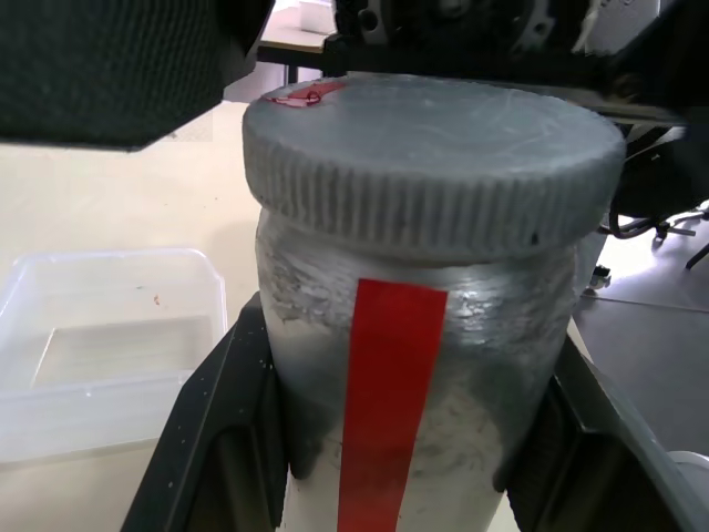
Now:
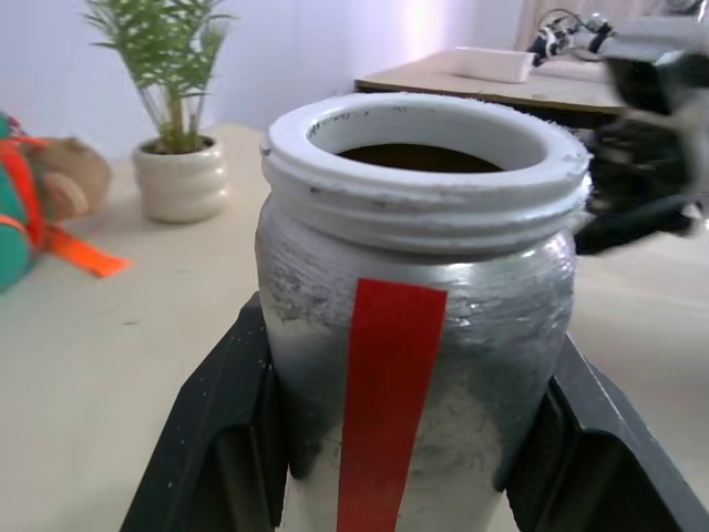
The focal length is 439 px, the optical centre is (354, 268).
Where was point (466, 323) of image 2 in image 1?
moved
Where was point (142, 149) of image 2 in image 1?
out of view
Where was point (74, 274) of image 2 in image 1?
out of view
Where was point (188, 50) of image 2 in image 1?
out of view
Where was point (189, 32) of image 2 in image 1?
out of view
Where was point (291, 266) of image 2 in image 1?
moved
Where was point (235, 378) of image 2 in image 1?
on the gripper
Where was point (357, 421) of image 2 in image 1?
on the gripper
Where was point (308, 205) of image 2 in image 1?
moved
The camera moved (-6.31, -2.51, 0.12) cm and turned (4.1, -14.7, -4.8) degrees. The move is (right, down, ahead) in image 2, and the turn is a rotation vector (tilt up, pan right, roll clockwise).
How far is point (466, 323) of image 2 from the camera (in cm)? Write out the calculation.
In image 1: it moved, so can't triangulate
Depth ~ 5.2 cm
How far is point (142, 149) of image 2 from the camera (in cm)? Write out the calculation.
In image 1: out of view, so can't triangulate
Depth ~ 45.9 cm
